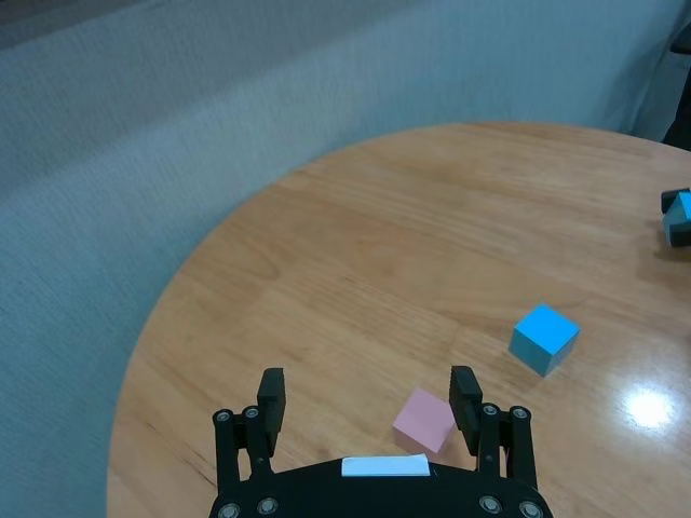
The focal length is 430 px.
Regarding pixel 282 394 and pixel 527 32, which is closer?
pixel 282 394

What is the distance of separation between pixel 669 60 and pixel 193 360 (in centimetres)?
138.4

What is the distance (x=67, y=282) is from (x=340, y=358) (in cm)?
27.7

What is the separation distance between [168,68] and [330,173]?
0.652 feet

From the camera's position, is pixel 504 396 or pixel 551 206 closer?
pixel 504 396

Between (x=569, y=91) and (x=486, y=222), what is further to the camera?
(x=569, y=91)

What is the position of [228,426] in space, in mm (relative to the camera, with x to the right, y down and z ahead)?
(-37, 54, 138)

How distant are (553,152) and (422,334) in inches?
10.67

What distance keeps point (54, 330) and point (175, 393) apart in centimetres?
18.2

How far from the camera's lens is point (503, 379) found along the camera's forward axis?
0.293 meters

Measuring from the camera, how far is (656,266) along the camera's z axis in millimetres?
335

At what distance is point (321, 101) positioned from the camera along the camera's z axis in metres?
0.488

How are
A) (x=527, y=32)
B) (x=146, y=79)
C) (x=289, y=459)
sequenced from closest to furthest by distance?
(x=289, y=459) < (x=146, y=79) < (x=527, y=32)

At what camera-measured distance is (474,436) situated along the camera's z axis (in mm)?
138

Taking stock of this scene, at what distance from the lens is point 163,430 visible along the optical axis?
308 millimetres

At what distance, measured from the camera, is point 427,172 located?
1.529 ft

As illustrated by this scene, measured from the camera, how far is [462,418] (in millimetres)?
150

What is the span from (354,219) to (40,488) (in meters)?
0.487

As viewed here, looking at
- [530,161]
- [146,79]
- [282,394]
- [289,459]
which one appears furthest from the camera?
[530,161]

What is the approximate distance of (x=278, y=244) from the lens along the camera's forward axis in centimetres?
42.5

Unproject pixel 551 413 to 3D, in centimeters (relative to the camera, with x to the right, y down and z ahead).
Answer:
(13.6, 9.7, 27.2)

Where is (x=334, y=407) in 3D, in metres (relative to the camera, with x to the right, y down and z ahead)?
(-0.005, 0.102, 0.299)

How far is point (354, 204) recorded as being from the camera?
44.8cm
